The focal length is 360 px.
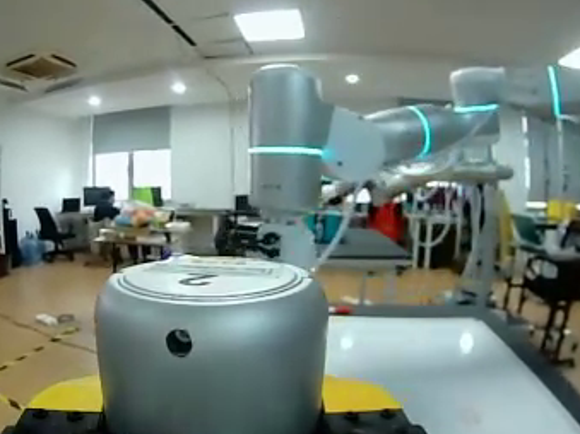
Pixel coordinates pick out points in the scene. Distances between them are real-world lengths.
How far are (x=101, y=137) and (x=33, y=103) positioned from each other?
133.2 centimetres

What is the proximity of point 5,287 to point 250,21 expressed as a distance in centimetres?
370.8

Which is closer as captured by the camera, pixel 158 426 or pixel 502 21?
pixel 158 426

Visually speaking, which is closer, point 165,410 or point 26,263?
point 165,410

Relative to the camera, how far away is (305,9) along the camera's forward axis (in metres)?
2.82

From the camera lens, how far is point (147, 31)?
9.774 ft

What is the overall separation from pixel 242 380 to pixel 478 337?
0.73 metres

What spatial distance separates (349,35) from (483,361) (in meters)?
3.52

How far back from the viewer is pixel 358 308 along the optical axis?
0.85 meters

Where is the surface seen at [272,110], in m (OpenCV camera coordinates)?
(-0.018, -0.133, 0.438)

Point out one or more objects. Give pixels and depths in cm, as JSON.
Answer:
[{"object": "probe", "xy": [209, 315], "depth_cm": 6.2}]

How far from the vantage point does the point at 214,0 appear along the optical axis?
2.57m

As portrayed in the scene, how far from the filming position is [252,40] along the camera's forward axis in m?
3.36

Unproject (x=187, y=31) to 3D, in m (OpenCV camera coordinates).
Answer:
(-0.933, -1.836, 3.119)

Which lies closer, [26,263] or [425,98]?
[26,263]

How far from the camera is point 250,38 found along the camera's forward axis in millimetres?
3323

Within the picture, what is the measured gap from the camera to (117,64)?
3.68 metres

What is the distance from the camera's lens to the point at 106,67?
3721 mm
